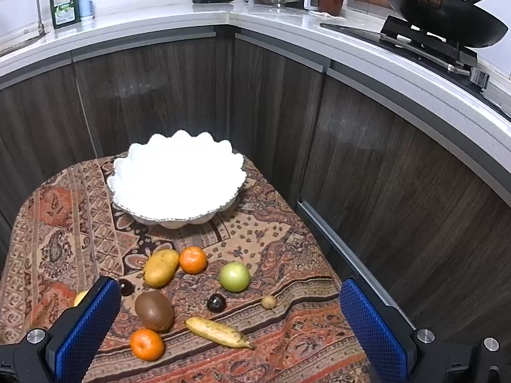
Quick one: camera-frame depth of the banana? 0.354 m.
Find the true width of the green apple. 0.049 m.
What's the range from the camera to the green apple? 0.405 m.
